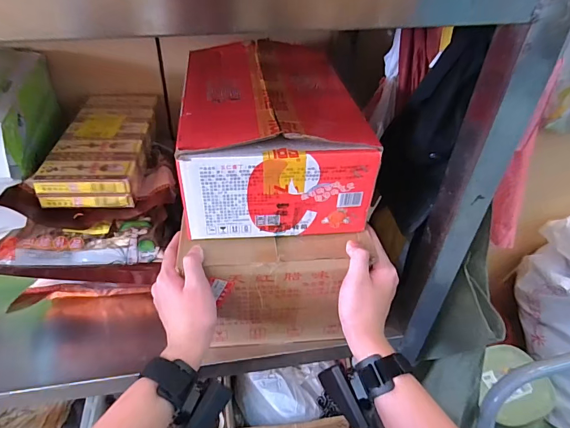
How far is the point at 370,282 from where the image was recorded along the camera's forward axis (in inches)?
16.61

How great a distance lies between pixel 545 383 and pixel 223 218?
4.207 feet

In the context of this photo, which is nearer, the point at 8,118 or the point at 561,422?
the point at 8,118

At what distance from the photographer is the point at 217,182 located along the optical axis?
1.293 feet

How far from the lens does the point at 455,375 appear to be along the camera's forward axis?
665 mm

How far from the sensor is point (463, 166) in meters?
0.384

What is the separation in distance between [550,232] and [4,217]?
4.567 ft

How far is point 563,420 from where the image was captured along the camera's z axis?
1.266 m

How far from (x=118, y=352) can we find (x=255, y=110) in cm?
40.3

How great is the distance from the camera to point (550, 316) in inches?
48.50

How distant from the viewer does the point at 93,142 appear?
56.0 centimetres

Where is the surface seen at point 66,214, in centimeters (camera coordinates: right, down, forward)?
(-30.0, 0.1, 52.3)

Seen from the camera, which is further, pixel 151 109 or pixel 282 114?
pixel 151 109

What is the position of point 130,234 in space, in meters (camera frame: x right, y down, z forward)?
(-0.210, 0.027, 0.519)

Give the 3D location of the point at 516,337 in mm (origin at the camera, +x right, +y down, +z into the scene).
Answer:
(826, 442, 1419)

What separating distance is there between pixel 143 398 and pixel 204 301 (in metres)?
0.102

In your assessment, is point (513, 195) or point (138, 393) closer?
point (138, 393)

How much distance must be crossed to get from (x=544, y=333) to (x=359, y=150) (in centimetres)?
123.9

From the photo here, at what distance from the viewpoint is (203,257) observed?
422 millimetres

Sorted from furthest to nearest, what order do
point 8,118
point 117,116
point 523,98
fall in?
point 117,116 → point 8,118 → point 523,98

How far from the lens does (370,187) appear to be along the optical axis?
426mm

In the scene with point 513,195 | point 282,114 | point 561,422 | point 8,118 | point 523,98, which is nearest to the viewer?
point 523,98

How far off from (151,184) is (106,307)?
0.198 metres
